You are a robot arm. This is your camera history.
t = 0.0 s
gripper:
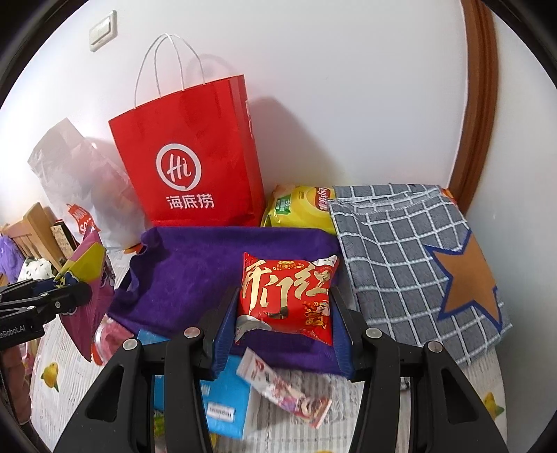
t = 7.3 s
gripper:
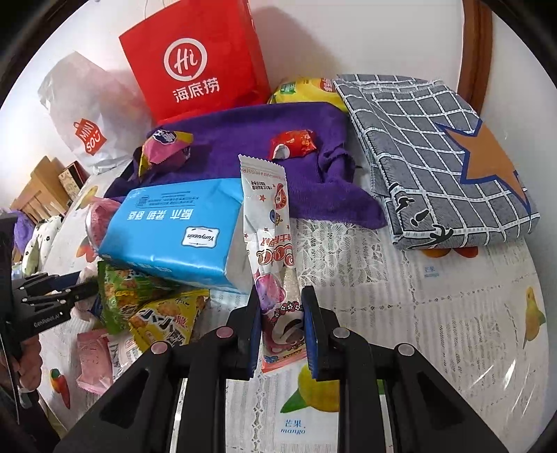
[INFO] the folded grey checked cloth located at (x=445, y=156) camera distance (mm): 207
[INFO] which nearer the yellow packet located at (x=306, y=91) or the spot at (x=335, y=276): spot at (x=335, y=276)
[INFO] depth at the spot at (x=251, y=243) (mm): 95
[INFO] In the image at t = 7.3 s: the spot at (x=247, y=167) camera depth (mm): 91
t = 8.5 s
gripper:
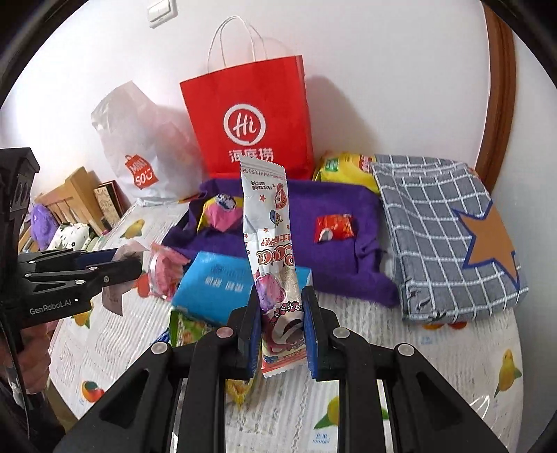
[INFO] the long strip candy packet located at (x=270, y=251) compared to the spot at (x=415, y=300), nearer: long strip candy packet located at (x=270, y=251)
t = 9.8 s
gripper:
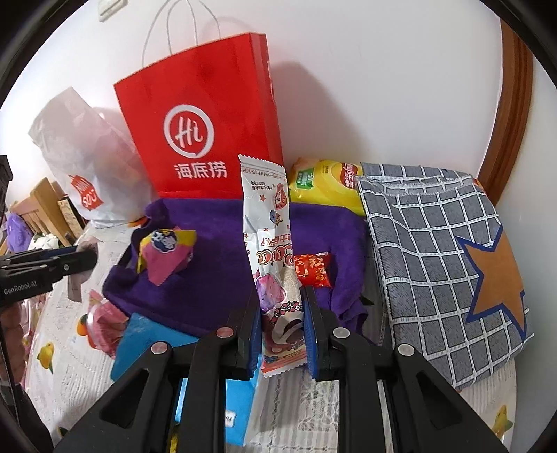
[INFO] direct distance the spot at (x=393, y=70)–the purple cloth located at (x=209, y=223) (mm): 403
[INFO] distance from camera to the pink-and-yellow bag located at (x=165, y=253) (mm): 232
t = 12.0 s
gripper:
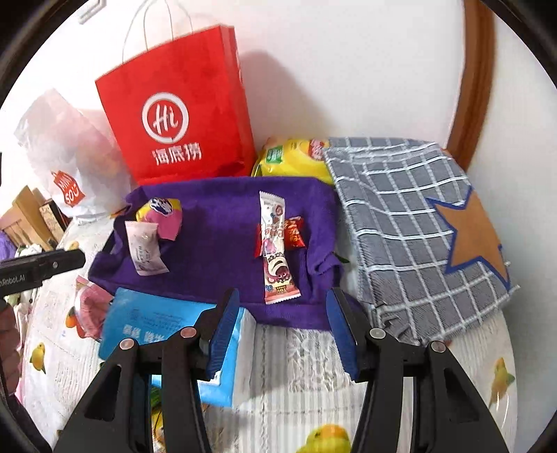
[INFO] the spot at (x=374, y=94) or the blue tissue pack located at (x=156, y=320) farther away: spot at (x=374, y=94)
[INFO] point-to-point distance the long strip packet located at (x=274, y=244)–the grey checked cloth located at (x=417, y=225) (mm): 197
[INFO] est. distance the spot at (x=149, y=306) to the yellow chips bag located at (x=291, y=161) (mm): 287
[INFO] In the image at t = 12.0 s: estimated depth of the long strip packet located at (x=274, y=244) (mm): 235
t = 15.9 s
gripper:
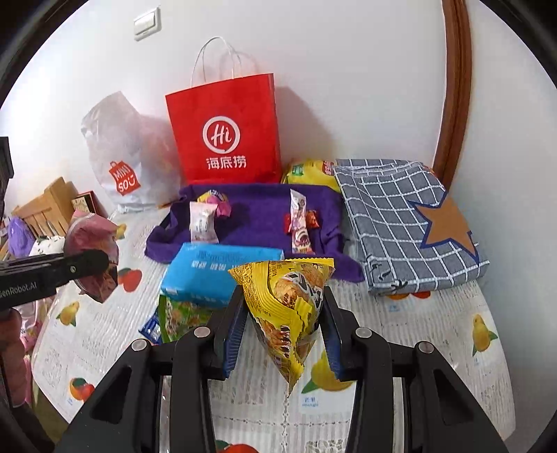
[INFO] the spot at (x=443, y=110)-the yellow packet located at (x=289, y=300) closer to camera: yellow packet located at (x=289, y=300)
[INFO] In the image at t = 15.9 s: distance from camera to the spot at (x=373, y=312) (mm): 263
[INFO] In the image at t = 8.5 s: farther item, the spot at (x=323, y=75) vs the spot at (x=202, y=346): spot at (x=323, y=75)
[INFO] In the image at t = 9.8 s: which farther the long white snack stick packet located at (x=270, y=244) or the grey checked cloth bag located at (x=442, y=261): grey checked cloth bag
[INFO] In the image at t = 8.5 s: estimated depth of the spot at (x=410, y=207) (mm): 313
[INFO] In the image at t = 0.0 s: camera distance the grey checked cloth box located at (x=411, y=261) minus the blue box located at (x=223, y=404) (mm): 140
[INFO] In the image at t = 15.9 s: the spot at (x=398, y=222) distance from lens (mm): 357
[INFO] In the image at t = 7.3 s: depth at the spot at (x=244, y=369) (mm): 62
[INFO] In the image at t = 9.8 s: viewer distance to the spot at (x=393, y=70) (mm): 234
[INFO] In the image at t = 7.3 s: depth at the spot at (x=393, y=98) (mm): 270
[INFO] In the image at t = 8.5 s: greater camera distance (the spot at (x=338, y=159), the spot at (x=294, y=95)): spot at (x=338, y=159)
